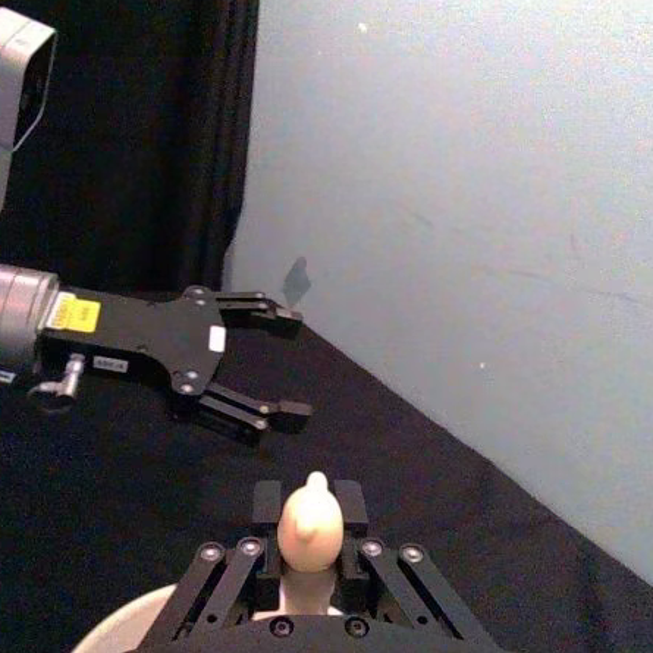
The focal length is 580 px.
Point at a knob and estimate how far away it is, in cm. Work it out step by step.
Location: (311, 524)
Edges: (279, 522), (342, 522)
Size in pixels = 342 - 279 = 63 px
Actual size ≈ 1.5 cm
Distance from the camera = focal length * actual size / size in pixels = 580 * 1.5 / 63 = 13.8 cm
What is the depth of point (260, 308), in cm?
36.6
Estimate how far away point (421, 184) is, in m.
0.585
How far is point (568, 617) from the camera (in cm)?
35.4
